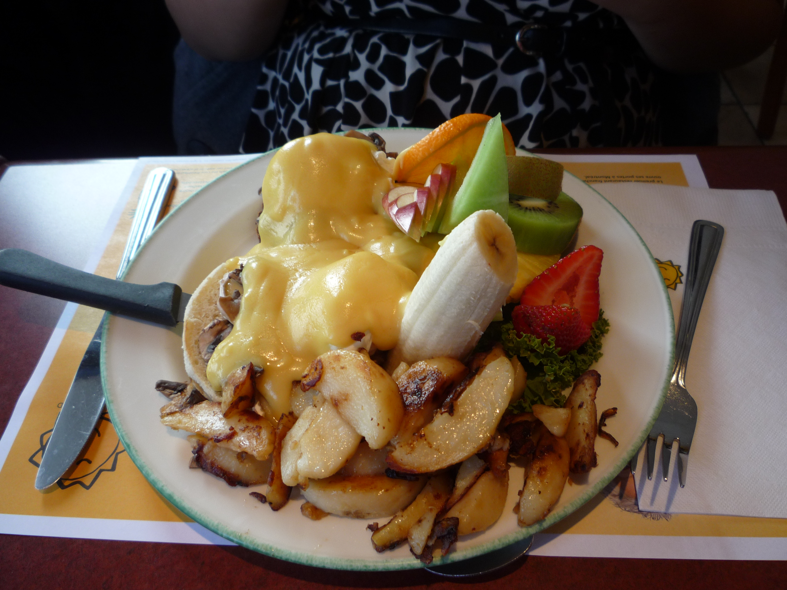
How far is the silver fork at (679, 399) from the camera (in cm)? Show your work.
Edge pixels: (710, 220), (663, 475)
Real span ≈ 12.3 cm
Apparent span = sqrt((710 - 663)^2 + (475 - 220)^2) = 259 px
Focal length ≈ 680 px
Depth = focal length * real span / apparent span = 680 * 12.3 / 259 = 32.3 cm
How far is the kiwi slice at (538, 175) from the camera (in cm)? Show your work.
Edge pixels: (507, 177), (563, 177)
Real span ≈ 3.0 cm
Apparent span = 563 - 507 = 56 px
Depth = focal length * real span / apparent span = 680 * 3.0 / 56 = 36.4 cm
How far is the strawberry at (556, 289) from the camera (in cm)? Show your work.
Edge pixels: (520, 297), (599, 297)
Real span ≈ 3.8 cm
Apparent span = 599 - 520 = 79 px
Depth = focal length * real span / apparent span = 680 * 3.8 / 79 = 32.7 cm
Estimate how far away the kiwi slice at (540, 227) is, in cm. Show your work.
Edge pixels: (507, 222), (580, 222)
Real span ≈ 3.8 cm
Apparent span = 580 - 507 = 73 px
Depth = focal length * real span / apparent span = 680 * 3.8 / 73 = 35.4 cm
